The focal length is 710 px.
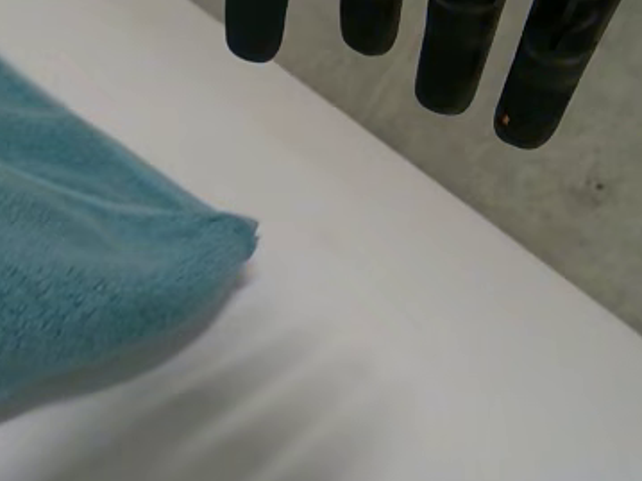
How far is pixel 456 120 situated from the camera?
0.664m

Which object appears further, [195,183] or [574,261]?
[574,261]

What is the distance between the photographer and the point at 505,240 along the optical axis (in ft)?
2.108

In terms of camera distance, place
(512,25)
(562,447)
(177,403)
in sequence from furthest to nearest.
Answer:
(512,25) > (562,447) > (177,403)

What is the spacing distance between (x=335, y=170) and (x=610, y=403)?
0.256 meters

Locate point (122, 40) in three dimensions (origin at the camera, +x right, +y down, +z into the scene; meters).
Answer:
(-0.162, -0.163, 0.572)

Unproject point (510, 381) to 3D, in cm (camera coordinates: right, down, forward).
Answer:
(11.2, 8.5, 43.2)

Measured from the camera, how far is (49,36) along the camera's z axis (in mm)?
509

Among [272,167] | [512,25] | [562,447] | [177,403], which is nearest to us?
[177,403]

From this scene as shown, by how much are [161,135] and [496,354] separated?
256 mm

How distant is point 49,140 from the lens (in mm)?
362

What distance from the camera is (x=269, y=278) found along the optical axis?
15.21 inches

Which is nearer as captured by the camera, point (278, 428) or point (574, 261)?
point (278, 428)

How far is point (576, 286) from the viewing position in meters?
0.639

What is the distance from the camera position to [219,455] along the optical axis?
28.3 centimetres

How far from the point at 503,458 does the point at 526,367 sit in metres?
0.099

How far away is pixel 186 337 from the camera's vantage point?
322 mm

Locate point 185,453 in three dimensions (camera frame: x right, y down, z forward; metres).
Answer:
(-0.055, 0.086, 0.276)

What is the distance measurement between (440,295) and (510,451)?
0.405 feet

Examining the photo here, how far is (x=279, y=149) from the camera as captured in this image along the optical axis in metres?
0.548

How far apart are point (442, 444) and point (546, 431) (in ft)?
0.288

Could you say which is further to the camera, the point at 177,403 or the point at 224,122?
the point at 224,122

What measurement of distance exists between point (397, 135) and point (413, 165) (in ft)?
0.107
